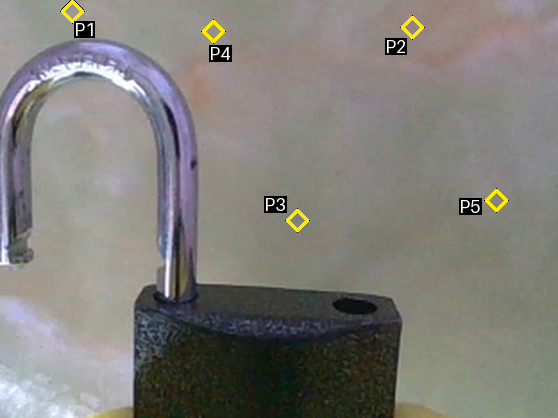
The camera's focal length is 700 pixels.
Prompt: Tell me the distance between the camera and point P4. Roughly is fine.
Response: 13 cm.

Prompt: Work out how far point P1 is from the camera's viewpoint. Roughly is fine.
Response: 13 cm.

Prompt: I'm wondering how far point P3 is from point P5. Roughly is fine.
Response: 4 cm.

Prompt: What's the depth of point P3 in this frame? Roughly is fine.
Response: 13 cm.

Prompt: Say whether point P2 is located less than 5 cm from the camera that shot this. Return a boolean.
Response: False

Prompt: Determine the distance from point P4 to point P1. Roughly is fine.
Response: 3 cm.

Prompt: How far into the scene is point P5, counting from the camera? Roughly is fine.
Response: 12 cm.

